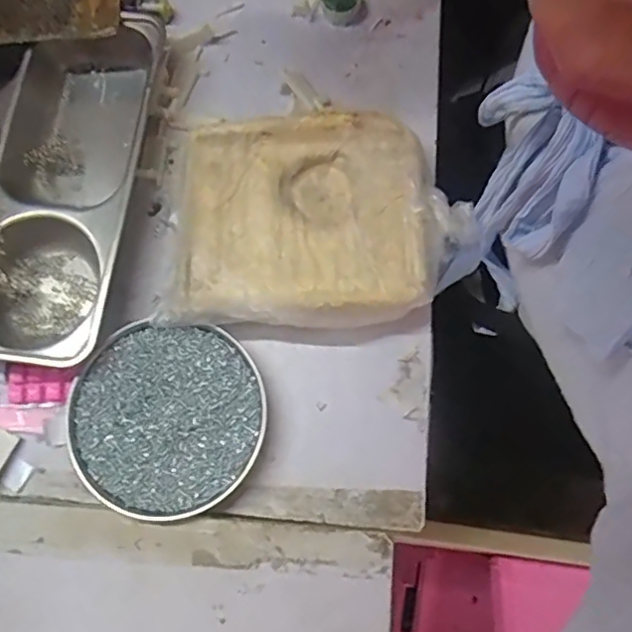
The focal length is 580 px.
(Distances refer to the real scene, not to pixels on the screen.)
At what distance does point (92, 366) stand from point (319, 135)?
236 mm

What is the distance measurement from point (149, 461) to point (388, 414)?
171 mm

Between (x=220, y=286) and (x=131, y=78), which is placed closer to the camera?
(x=220, y=286)

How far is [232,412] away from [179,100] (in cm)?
25.7

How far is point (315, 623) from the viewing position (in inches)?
14.91

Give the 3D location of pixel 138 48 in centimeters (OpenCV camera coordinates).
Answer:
(-14.9, -22.4, 48.6)

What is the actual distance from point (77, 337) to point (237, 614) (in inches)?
8.46

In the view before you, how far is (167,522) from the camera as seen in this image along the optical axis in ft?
1.28

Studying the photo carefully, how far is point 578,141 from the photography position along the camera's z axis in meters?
0.28

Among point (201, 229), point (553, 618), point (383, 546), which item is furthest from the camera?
point (553, 618)

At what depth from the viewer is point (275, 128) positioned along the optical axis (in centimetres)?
43.8

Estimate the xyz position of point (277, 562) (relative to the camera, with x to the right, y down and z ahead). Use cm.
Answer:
(-2.6, 16.5, 38.7)

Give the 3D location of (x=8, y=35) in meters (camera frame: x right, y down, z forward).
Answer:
(-0.235, -0.214, 0.443)

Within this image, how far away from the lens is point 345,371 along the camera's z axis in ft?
1.40

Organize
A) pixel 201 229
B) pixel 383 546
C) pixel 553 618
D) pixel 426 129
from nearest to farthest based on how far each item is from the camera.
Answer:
pixel 383 546
pixel 201 229
pixel 426 129
pixel 553 618

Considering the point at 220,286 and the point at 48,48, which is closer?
the point at 220,286

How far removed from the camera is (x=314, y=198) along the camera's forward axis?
0.45 m

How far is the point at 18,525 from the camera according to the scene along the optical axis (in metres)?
0.40

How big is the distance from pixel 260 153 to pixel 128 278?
14.0cm

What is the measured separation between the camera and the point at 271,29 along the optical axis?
0.51m

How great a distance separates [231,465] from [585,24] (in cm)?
35.4

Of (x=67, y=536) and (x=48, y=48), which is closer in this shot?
(x=67, y=536)

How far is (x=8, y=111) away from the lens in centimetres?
44.2
